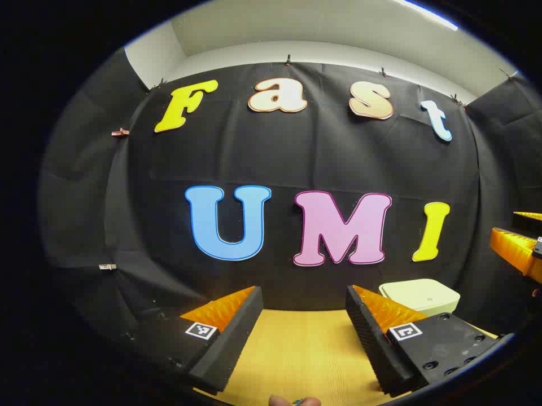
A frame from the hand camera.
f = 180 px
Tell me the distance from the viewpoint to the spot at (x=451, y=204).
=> Approximately 49.3 cm
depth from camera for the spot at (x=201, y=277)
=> Approximately 66.7 cm
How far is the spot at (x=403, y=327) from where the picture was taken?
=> Approximately 5.0 cm
